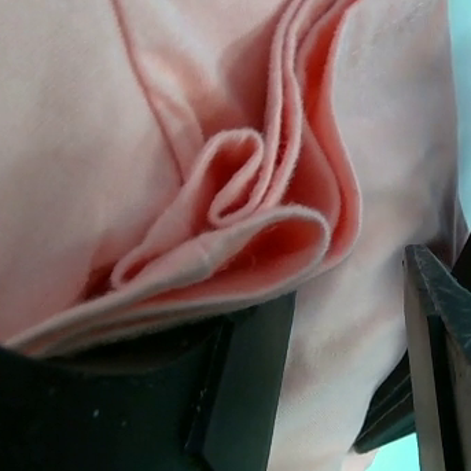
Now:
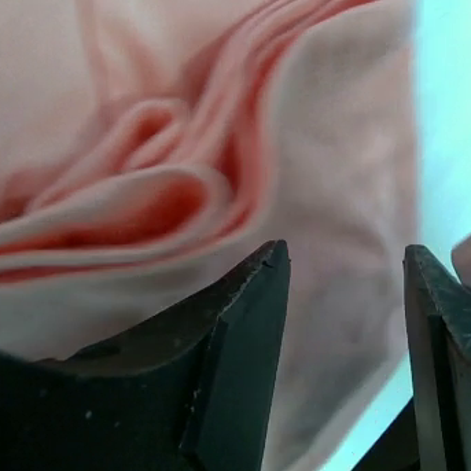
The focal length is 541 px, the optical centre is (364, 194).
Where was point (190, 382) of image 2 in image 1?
on the gripper
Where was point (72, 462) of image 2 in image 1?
on the gripper
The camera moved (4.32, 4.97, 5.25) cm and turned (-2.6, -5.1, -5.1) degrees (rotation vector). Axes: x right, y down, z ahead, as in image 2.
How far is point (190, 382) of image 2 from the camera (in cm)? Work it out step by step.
Match in image 1: it moves with the camera, so can't triangulate
Estimated depth ≈ 7.2 cm
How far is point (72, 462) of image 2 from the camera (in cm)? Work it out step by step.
Match in image 1: it moves with the camera, so can't triangulate
Estimated depth ≈ 5.0 cm
